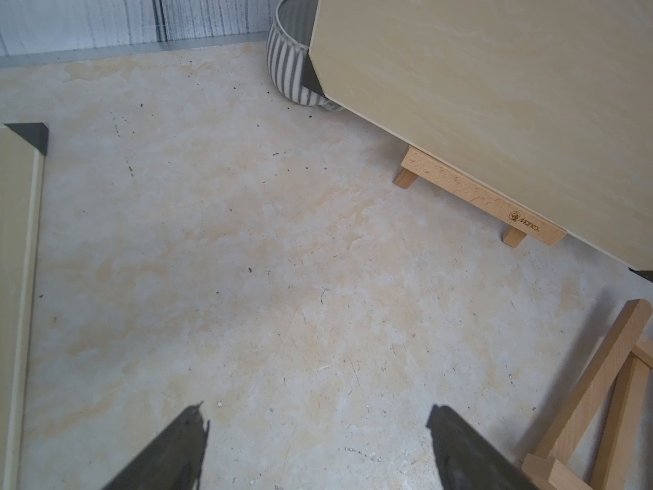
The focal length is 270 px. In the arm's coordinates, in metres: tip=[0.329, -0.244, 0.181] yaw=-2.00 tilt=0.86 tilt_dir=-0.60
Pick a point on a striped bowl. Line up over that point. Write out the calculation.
Striped bowl: pixel (283, 77)
Going straight down, the gripper lands at: (275, 391)
Gap right in the picture ≈ -0.010 m (as if seen from straight overhead; perspective puts the point's pixel right of the landing spot)
Gap up in the picture ≈ 0.302 m
Picture right, in the arm's axes = (cos(yaw), sin(yaw)) = (cos(-2.00), sin(-2.00)) = (-0.416, -0.909)
Picture up, in the arm's axes = (-sin(yaw), cos(yaw)) = (0.909, -0.416)
Move = gap right × picture right + gap up × picture up = -0.010 × (-0.416, -0.909) + 0.302 × (0.909, -0.416) = (0.279, -0.117) m
Target = tip + move = (0.329, -0.244) + (0.279, -0.117) = (0.608, -0.361) m
Length of the move = √(0.279² + (-0.117)²) = 0.303 m
Lined up before moving (within 0.02 m)? 0.303 ≥ 0.02, so no
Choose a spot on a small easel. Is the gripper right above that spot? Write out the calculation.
Small easel: pixel (528, 223)
Going straight down, the gripper lands at: (275, 391)
Gap right in the picture ≈ 0.252 m
Gap up in the picture ≈ 0.151 m
Picture right, in the arm's axes = (cos(yaw), sin(yaw)) = (cos(-2.00), sin(-2.00)) = (-0.416, -0.909)
Picture up, in the arm's axes = (-sin(yaw), cos(yaw)) = (0.909, -0.416)
Move = gap right × picture right + gap up × picture up = 0.252 × (-0.416, -0.909) + 0.151 × (0.909, -0.416) = (0.032, -0.292) m
Target = tip + move = (0.329, -0.244) + (0.032, -0.292) = (0.361, -0.536) m
Length of the move = √(0.032² + (-0.292)²) = 0.294 m
Lined up (within 0.02 m)? 0.294 ≥ 0.02, so no
